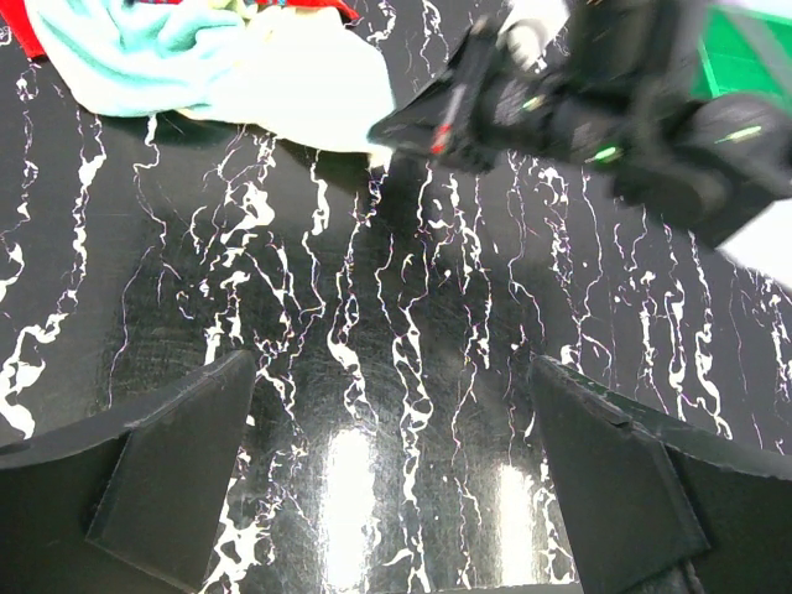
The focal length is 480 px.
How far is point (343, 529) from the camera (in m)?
0.356
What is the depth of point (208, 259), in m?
0.374
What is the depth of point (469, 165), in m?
0.364
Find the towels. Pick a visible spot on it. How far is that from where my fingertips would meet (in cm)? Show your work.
Where the fingertips would meet: at (391, 364), depth ≈ 14.9 cm
Towels: at (285, 73), depth ≈ 41.1 cm
Ahead = object depth - fingertip depth = 41.1 - 14.9 = 26.2 cm
Right of the fingertips ≈ -9.5 cm
Down from the fingertips ≈ -21.5 cm
Total distance = √(ahead² + right² + down²) = √(26.2² + (-9.5)² + (-21.5)²) = 35.2 cm
